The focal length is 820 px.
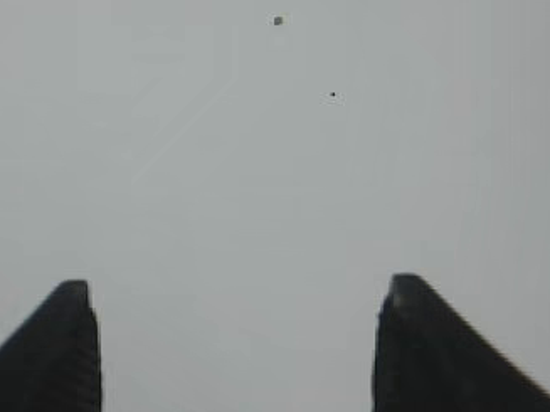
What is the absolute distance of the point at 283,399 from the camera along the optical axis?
0.34 meters

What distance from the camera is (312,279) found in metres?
0.37

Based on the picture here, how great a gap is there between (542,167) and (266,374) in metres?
0.17

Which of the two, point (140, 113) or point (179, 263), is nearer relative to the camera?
point (179, 263)

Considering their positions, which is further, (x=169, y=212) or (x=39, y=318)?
(x=169, y=212)

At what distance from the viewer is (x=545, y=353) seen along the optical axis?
0.36 meters

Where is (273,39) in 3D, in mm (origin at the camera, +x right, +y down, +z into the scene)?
(-1, -91, 444)

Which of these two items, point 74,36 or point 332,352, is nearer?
point 332,352

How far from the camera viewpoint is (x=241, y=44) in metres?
0.44

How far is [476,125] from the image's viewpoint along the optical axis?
420 mm

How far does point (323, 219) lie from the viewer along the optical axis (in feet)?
1.26

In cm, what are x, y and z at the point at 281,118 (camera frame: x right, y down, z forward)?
(0.3, -4.4, 41.5)

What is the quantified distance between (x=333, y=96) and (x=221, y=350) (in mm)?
149

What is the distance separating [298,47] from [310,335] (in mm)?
164

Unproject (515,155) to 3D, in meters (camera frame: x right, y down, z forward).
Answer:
(0.118, -0.025, 0.411)

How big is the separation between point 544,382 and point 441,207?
0.09 metres

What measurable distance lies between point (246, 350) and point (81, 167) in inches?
4.74

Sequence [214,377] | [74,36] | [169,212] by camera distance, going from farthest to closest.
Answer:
[74,36]
[169,212]
[214,377]

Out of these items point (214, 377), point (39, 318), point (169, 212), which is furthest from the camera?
point (169, 212)

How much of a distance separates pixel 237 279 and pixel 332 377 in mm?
58

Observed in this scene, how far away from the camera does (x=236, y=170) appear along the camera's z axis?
1.301 feet

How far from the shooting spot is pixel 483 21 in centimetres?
46.0

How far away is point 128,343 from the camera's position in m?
0.35
